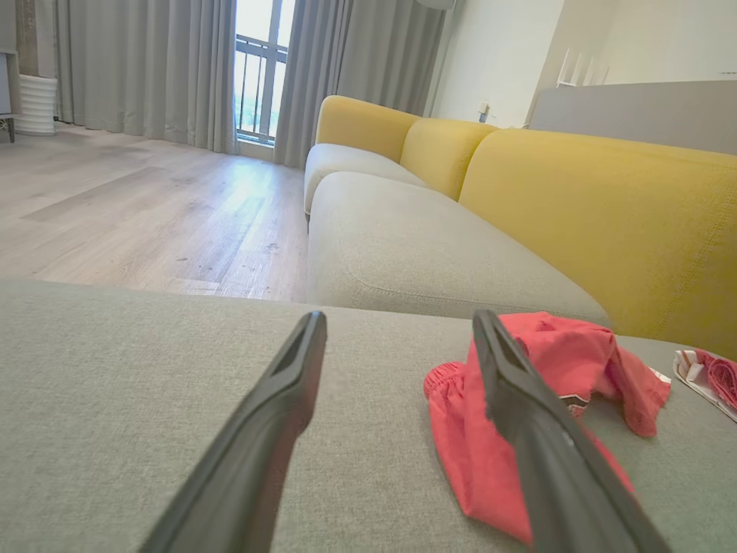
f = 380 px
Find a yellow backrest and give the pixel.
(635, 206)

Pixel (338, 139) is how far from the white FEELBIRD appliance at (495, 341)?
no white FEELBIRD appliance in this image

